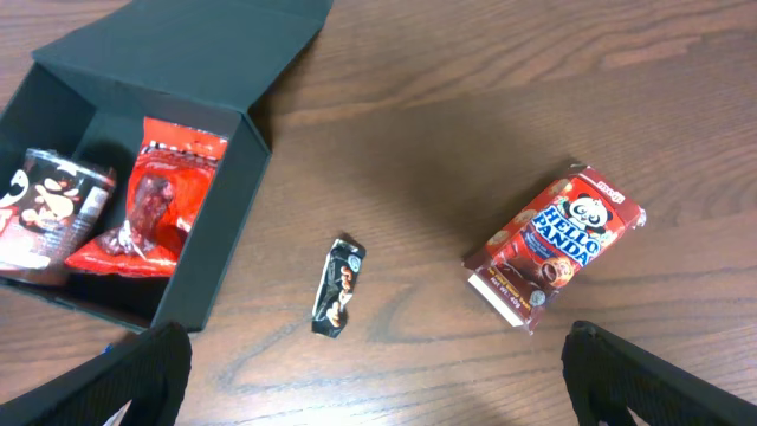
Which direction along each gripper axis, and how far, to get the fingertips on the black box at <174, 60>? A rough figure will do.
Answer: left: 178 mm, up: 52 mm and forward: 287 mm
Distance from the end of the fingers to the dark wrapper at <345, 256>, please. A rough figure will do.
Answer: 245 mm
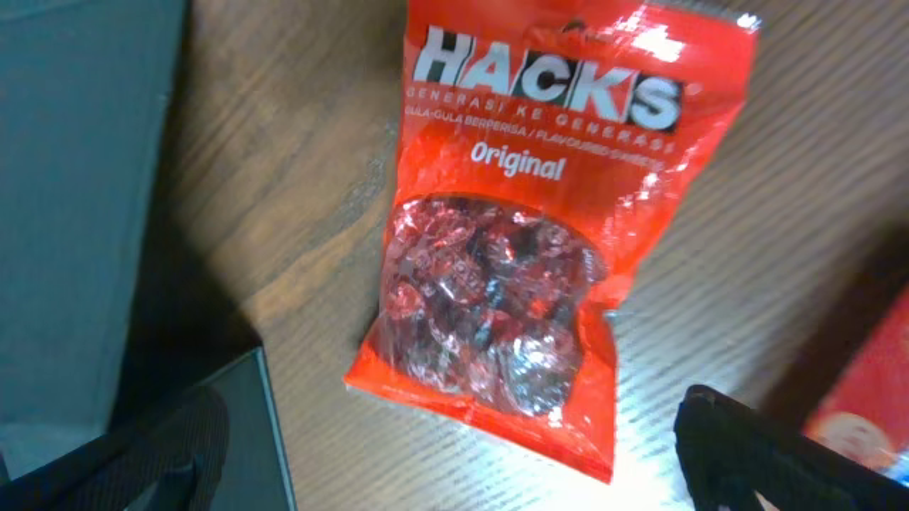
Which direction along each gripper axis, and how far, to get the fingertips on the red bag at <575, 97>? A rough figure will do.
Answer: right: 39 mm, up: 56 mm and forward: 81 mm
